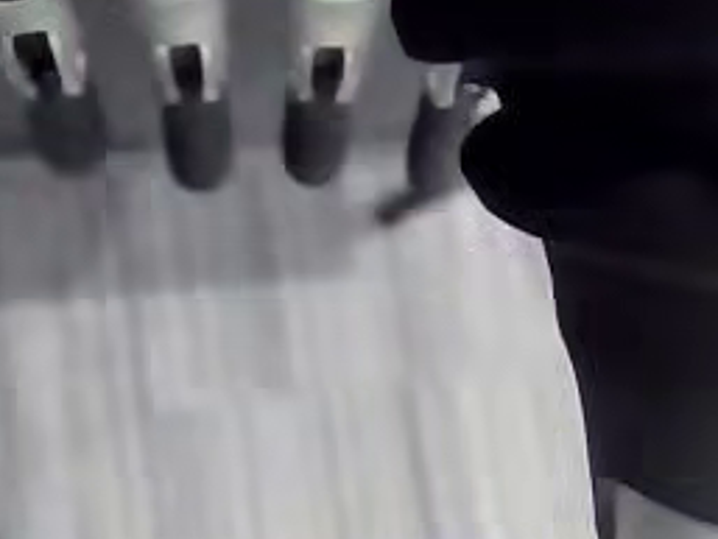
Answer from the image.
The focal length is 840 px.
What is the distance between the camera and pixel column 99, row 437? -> Around 578 millimetres.
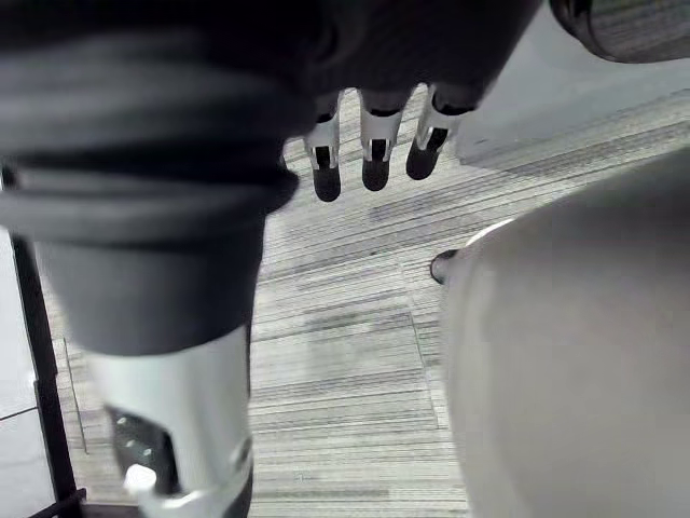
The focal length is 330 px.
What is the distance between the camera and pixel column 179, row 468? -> Around 66 millimetres.
